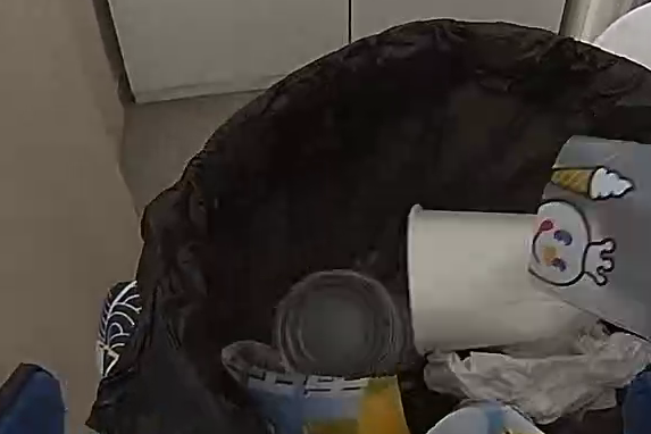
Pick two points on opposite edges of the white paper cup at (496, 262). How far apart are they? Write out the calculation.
True size ~ 6.2 cm
Opposite edges: (493, 212), (503, 346)
Apparent size = sqrt((503 - 493)**2 + (346 - 212)**2) = 134 px
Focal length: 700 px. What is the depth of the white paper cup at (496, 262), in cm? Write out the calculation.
Depth = focal length * true size / apparent size = 700 * 6.2 / 134 = 32.4 cm
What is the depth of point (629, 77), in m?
0.287
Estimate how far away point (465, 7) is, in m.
1.489
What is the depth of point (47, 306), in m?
0.822
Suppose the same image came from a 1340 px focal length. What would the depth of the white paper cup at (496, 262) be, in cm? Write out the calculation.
Depth = focal length * true size / apparent size = 1340 * 6.2 / 134 = 62.0 cm
